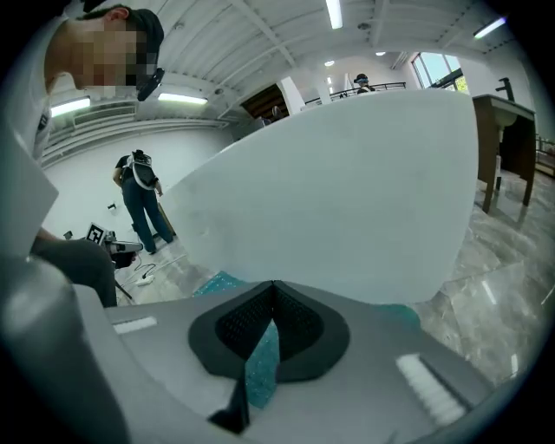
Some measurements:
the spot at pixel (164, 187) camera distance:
281.6 centimeters
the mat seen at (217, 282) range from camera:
65.1 centimeters
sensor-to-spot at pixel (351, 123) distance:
19.6 centimeters
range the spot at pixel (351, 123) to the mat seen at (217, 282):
83.6 centimeters
